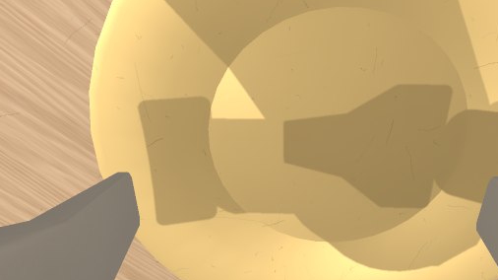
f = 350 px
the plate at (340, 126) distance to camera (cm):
12.8
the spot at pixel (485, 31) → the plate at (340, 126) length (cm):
5.4
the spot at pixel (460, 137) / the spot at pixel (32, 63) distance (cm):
15.9
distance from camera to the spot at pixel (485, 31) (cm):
10.4
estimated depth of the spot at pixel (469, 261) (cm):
13.5
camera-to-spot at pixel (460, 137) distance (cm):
12.4
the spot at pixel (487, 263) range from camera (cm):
13.2
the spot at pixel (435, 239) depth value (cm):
13.8
